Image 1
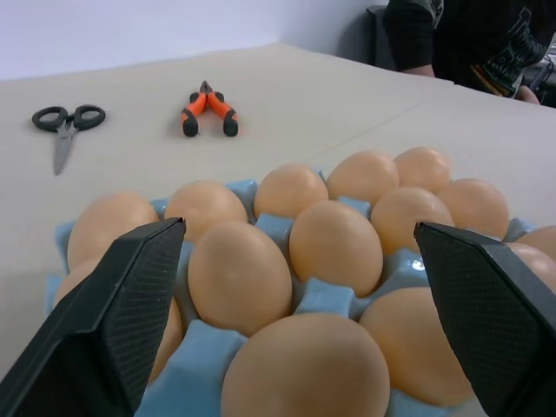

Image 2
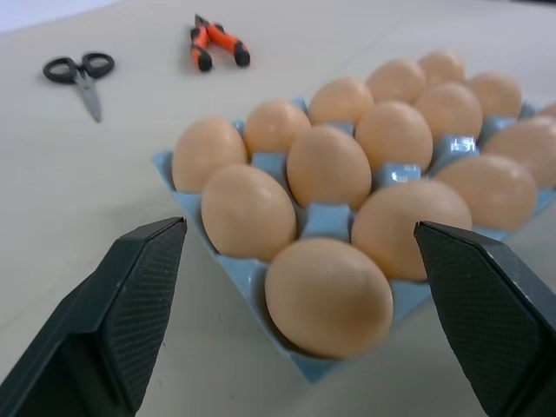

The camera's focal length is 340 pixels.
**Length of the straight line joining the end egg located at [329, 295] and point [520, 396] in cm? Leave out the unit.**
5.5

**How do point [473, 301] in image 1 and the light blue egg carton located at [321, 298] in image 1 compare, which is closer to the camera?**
point [473, 301] in image 1

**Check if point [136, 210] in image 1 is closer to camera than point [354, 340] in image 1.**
no

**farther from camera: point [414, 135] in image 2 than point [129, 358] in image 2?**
yes

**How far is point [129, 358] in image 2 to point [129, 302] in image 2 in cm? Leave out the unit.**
1.0

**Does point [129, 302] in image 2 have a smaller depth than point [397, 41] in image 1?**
yes

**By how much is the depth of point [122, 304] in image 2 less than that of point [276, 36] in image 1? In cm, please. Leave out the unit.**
72.3

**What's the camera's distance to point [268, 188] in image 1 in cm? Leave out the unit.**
19.8

